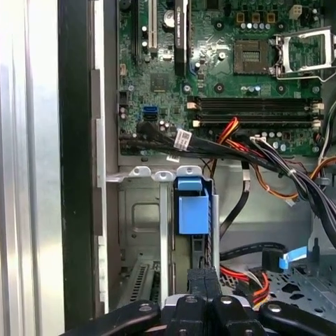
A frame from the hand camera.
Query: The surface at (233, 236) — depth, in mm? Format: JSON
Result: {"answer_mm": 349}
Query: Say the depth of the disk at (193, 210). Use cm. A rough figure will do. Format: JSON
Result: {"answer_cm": 19}
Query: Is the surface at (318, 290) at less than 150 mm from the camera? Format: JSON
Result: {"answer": false}
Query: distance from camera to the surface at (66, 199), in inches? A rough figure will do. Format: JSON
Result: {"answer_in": 7}
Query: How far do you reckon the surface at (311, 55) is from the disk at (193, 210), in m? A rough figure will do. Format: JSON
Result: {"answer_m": 0.26}
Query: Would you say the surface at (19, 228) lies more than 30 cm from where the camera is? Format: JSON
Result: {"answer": true}
